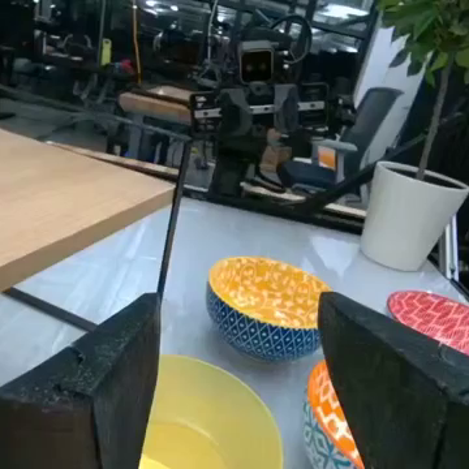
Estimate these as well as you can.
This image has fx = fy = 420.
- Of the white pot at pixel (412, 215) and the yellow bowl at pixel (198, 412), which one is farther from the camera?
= white pot
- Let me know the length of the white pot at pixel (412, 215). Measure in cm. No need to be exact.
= 17
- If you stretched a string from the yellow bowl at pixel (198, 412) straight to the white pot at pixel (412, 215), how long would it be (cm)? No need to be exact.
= 49
